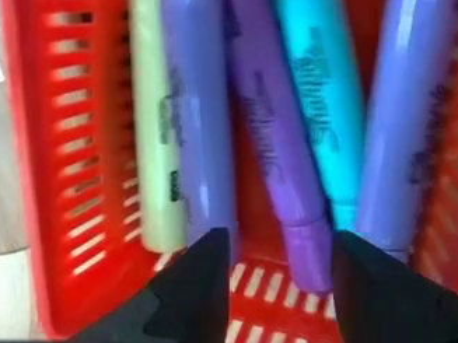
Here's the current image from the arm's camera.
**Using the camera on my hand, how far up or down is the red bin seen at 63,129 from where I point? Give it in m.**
0.024 up

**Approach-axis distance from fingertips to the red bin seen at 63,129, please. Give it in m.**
0.028

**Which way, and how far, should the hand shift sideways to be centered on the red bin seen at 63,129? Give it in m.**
0.062 to the left

